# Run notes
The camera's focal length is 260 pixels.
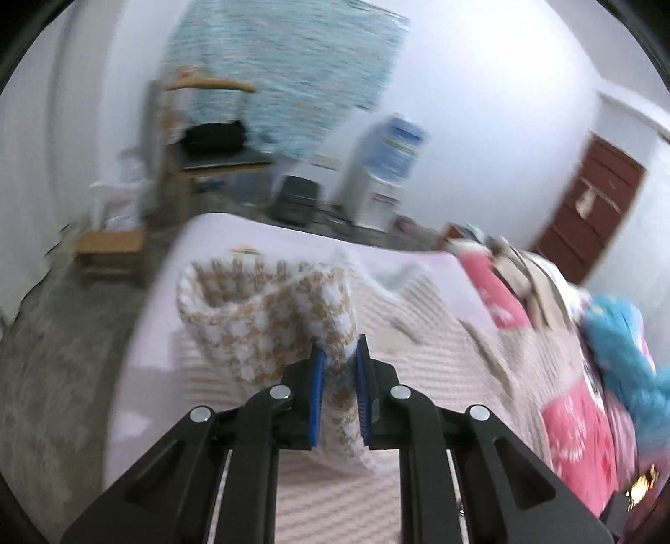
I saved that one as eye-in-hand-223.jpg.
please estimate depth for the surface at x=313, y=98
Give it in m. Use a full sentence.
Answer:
The distance from the camera to the surface at x=313, y=98 is 1.2 metres.
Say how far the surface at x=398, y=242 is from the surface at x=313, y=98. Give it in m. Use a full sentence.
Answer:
Measured point to point, the surface at x=398, y=242 and the surface at x=313, y=98 are 1.1 metres apart.
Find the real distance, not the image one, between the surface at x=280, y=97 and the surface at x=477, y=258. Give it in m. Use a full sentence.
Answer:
The surface at x=280, y=97 and the surface at x=477, y=258 sit about 1.4 metres from each other.
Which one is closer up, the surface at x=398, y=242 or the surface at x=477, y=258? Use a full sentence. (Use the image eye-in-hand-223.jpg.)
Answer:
From the camera's viewpoint, the closer of the surface at x=398, y=242 and the surface at x=477, y=258 is the surface at x=477, y=258.
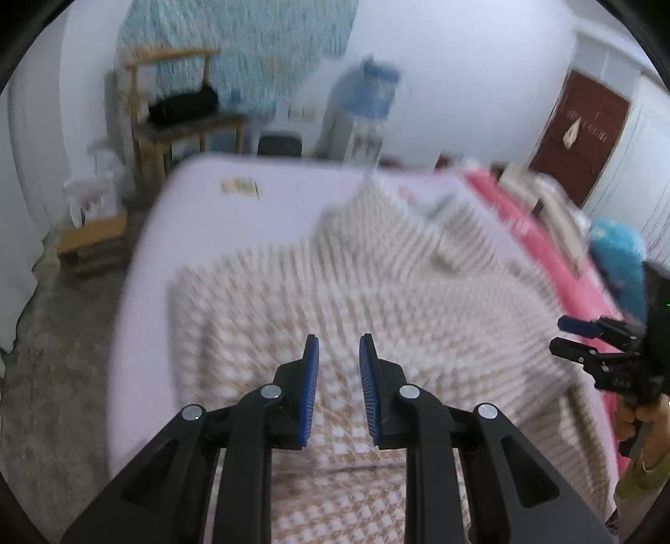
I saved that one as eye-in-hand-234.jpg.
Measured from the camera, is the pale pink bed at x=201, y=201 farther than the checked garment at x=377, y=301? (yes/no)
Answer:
yes
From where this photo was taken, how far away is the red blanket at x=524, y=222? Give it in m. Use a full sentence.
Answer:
Measured from the camera, the red blanket at x=524, y=222 is 0.4 metres away.
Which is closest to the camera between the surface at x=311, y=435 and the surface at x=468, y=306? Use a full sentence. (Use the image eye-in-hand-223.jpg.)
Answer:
Looking at the surface at x=311, y=435 and the surface at x=468, y=306, what sits nearer the lens is the surface at x=311, y=435.
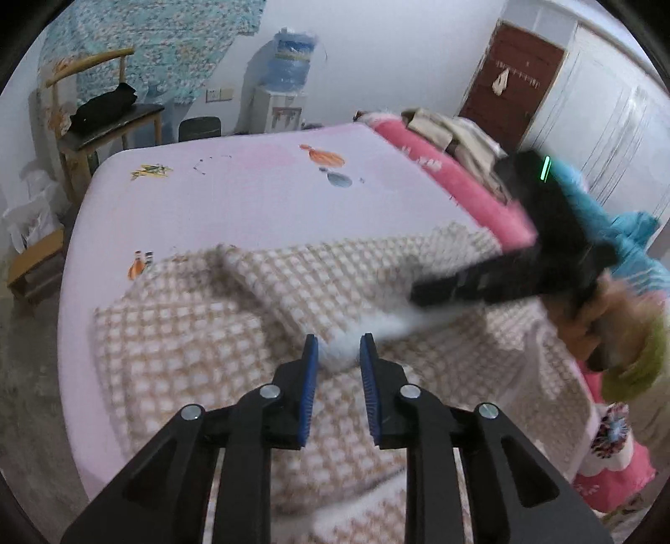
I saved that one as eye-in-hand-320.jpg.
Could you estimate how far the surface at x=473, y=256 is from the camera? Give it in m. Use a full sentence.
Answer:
The distance between the lens and the surface at x=473, y=256 is 0.3 metres.
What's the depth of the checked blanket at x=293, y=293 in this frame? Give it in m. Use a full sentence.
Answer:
The camera sees the checked blanket at x=293, y=293 at a depth of 0.2 metres.
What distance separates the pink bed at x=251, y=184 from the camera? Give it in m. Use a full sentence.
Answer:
In camera coordinates, the pink bed at x=251, y=184 has a depth of 0.3 metres.
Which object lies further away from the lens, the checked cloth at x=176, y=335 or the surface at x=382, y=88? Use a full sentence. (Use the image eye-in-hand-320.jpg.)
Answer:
Of the checked cloth at x=176, y=335 and the surface at x=382, y=88, the camera is farther from the surface at x=382, y=88.
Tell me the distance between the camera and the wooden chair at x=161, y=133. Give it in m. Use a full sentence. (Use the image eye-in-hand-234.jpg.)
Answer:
The z-distance from the camera to the wooden chair at x=161, y=133 is 0.6 metres.
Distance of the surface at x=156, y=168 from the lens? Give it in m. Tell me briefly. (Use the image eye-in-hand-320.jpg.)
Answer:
The depth of the surface at x=156, y=168 is 0.3 metres.
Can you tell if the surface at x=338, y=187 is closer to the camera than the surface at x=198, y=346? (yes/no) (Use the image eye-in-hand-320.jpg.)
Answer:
no
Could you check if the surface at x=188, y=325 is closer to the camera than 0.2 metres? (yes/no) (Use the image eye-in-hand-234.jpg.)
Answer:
yes
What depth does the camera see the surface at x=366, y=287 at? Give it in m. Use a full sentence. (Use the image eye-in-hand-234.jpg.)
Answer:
The distance between the lens and the surface at x=366, y=287 is 0.2 metres.
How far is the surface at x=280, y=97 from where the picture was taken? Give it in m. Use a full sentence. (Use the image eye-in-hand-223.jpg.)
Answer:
Measured from the camera, the surface at x=280, y=97 is 1.2 metres away.
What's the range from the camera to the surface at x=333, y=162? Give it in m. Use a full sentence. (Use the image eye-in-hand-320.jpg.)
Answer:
Looking through the camera, the surface at x=333, y=162 is about 0.4 metres away.
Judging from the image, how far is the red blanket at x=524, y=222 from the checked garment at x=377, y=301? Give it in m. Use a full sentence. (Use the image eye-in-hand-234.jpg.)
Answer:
Measured in 3D, the distance from the red blanket at x=524, y=222 to the checked garment at x=377, y=301 is 0.5 metres.
